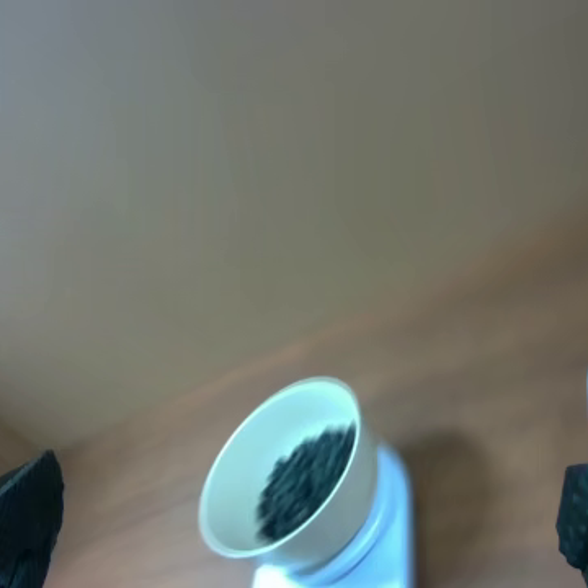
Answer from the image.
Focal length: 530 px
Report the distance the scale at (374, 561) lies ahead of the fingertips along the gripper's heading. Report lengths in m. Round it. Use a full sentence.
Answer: The remaining forward travel before the fingers are even with the scale at (374, 561) is 0.22 meters.
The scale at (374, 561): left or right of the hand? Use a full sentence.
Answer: In this image, the scale at (374, 561) sits on the gripper's right.
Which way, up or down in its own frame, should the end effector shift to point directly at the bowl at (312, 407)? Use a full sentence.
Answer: In the end effector's frame, the vertical direction toward the bowl at (312, 407) is down.
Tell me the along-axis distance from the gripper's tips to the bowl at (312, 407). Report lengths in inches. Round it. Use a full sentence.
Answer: Measured along the approach axis, the fingertips are short of the bowl at (312, 407) by 14 inches.
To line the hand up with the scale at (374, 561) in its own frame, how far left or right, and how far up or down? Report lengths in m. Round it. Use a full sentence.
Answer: To line the gripper up with the scale at (374, 561) in its own frame, it should move 0.04 meters right and 0.29 meters down.
